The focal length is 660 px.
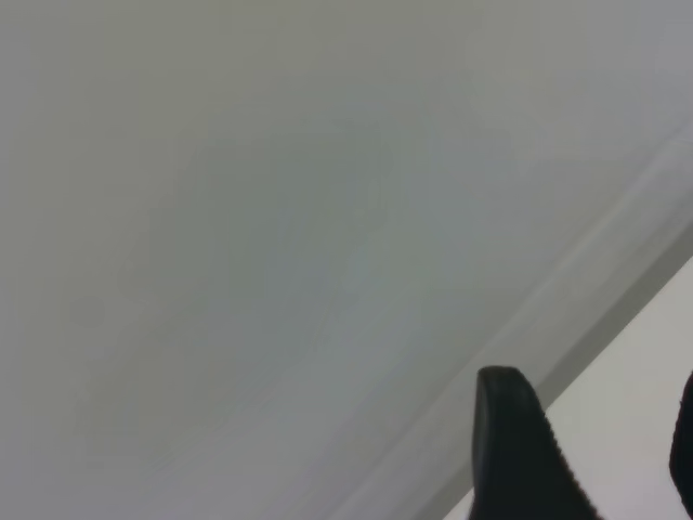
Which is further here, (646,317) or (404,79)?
(646,317)

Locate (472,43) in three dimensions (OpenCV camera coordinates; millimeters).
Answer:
(77, -146, 435)

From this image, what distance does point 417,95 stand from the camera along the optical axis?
42.9cm

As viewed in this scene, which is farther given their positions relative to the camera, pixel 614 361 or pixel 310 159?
pixel 614 361

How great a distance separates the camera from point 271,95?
0.385 meters

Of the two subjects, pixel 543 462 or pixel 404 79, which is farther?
pixel 404 79

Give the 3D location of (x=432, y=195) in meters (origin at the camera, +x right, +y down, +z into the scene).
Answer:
(0.055, -0.050, 0.460)

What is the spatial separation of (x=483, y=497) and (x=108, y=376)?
35.6 cm

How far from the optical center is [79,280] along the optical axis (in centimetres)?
37.0

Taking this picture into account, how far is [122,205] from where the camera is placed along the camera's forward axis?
36.8cm

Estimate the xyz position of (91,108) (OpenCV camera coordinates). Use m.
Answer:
(-0.135, -0.082, 0.345)

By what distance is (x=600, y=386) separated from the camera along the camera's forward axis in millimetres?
564

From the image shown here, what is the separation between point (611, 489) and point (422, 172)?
0.284 m

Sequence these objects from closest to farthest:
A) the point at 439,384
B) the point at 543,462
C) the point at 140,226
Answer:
the point at 543,462
the point at 140,226
the point at 439,384

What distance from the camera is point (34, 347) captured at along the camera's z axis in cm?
37.4

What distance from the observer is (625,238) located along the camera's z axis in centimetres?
58.1

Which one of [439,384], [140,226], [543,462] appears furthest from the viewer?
[439,384]

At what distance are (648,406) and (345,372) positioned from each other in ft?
0.818

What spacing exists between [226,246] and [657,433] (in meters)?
0.364

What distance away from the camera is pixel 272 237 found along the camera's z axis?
0.413 metres

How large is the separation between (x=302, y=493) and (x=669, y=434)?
0.287 m

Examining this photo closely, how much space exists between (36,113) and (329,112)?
6.32 inches

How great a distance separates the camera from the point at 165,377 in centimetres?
41.4
